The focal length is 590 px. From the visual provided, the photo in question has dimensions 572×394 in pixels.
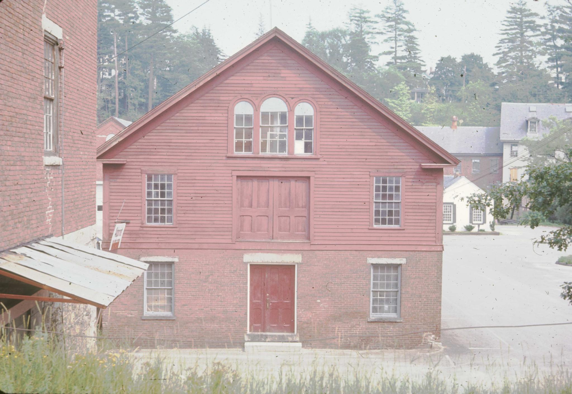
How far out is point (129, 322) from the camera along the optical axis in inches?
798

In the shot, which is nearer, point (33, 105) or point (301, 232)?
point (33, 105)

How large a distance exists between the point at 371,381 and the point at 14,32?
8540 mm

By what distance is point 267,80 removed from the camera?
798 inches

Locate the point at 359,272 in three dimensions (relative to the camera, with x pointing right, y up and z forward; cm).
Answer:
(254, -261, 2036)

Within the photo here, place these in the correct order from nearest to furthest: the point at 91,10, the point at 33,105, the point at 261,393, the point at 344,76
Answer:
the point at 261,393 → the point at 33,105 → the point at 91,10 → the point at 344,76

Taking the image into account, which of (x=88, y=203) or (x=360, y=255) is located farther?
(x=360, y=255)

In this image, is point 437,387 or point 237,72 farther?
point 237,72

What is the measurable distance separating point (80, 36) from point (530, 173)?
1198 centimetres

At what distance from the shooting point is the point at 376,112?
20.2 meters

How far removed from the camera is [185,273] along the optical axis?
66.6 feet

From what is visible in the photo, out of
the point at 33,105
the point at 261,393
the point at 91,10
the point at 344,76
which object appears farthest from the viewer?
the point at 344,76

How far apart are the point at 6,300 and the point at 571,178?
13086 millimetres

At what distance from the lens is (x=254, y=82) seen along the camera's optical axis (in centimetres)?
2027

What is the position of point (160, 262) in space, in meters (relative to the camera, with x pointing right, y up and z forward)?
(-4.36, -2.27, 20.41)

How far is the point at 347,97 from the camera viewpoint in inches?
799

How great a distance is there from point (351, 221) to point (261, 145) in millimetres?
4095

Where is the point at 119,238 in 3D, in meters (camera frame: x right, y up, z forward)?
(-5.62, -1.41, 19.84)

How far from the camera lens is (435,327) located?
2044cm

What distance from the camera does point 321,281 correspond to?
20.4 metres

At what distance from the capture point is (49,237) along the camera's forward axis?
12.2 metres

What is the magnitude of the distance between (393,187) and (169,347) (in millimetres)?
9511

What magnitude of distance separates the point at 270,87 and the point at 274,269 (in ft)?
20.7
